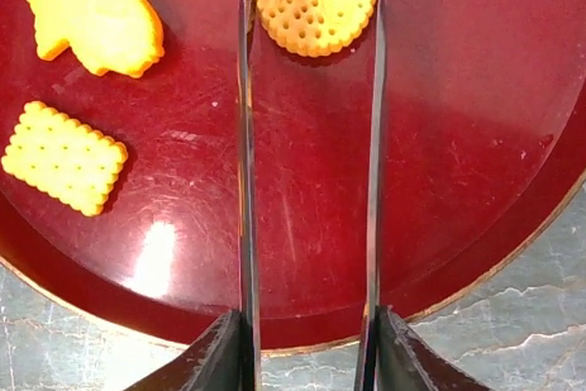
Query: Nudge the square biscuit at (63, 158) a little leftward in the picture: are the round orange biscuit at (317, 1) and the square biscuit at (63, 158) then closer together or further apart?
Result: further apart
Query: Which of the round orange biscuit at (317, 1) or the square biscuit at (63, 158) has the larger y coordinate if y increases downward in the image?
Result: the square biscuit
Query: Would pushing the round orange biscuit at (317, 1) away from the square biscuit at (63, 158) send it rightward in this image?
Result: yes
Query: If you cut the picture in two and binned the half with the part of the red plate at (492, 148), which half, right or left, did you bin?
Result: right
